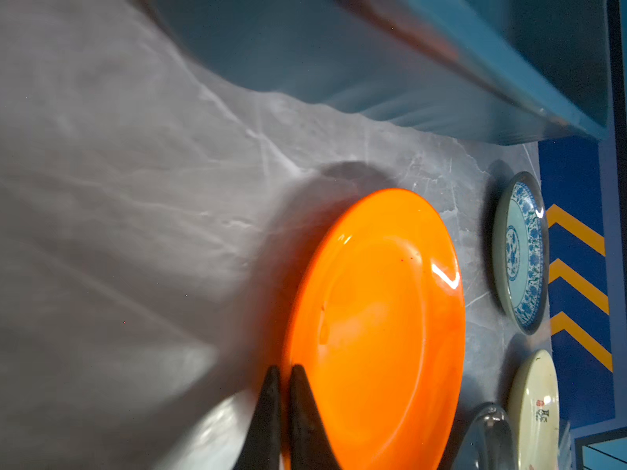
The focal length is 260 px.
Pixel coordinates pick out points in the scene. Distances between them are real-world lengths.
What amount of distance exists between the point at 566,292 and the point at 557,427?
0.21 metres

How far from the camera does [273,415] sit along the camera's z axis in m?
0.07

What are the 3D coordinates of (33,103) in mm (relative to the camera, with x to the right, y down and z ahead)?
(-75, -33, 62)

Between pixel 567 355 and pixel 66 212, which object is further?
pixel 567 355

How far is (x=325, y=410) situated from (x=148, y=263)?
0.318 ft

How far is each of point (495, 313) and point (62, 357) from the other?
33.2cm

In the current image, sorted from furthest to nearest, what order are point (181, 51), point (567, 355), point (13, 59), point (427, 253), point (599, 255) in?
point (567, 355), point (599, 255), point (427, 253), point (181, 51), point (13, 59)

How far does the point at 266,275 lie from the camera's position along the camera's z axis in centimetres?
10.9

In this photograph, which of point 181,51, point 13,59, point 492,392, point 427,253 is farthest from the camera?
point 492,392

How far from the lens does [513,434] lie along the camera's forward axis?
242 millimetres

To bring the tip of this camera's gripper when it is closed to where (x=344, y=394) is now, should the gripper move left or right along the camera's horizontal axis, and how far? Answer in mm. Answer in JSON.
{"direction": "right", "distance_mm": 25}

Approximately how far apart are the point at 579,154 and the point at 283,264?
1.759ft

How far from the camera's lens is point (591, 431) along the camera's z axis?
1.579ft

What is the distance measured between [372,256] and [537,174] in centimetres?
39.1

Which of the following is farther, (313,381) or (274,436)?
(313,381)

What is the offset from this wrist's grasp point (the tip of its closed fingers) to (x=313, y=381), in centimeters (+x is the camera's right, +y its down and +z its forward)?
(1.0, 0.9, 2.0)

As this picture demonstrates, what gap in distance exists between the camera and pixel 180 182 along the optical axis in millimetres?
86

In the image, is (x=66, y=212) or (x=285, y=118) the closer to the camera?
(x=66, y=212)

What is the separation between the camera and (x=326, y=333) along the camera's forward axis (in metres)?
0.12

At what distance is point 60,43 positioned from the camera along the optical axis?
0.07 metres

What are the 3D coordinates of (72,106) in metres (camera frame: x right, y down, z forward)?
(-0.068, -0.034, 0.067)

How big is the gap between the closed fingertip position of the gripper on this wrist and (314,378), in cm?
2.4

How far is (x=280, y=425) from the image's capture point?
0.07 metres

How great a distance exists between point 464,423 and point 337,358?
0.14m

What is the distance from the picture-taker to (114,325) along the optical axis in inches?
2.89

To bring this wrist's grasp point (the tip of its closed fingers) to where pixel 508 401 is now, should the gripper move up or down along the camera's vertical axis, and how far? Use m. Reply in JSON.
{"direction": "down", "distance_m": 0.105}

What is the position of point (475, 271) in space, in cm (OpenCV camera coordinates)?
(14.2, 3.0, 25.2)
